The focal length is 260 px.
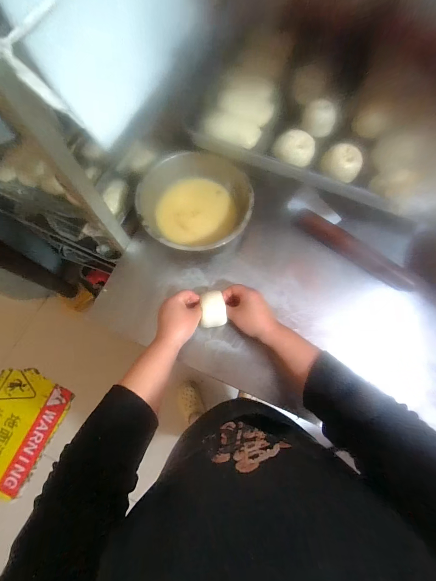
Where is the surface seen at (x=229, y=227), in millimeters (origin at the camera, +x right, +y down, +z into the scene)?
(25, -137, 537)

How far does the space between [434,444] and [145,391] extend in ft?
1.09

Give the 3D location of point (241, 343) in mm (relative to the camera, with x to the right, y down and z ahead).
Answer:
(45, 96, 496)

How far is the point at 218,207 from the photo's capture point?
54.8cm

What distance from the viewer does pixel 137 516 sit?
314 millimetres

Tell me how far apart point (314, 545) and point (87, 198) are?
0.52 meters

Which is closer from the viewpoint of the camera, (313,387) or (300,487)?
(300,487)

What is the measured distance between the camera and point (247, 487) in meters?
0.34

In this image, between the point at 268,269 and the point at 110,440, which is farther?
the point at 268,269

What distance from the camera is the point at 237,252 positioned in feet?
1.88

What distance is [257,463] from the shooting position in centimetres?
27.6

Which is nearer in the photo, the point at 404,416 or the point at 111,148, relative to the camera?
the point at 404,416

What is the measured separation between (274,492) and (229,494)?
0.06m

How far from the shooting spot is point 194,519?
1.053 ft

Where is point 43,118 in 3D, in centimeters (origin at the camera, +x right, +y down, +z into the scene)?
(-17.9, -17.9, 25.6)

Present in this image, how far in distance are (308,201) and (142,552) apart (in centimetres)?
63.1

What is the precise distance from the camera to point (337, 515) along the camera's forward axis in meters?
0.31

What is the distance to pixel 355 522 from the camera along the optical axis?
297mm

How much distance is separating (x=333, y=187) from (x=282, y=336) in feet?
0.92

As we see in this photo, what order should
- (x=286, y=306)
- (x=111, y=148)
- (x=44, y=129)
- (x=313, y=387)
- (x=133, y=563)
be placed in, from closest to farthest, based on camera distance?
(x=44, y=129) → (x=133, y=563) → (x=313, y=387) → (x=286, y=306) → (x=111, y=148)

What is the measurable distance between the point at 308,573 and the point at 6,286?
1231 mm

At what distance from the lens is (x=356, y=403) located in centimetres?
35.0

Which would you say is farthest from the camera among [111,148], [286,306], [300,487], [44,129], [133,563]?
[111,148]
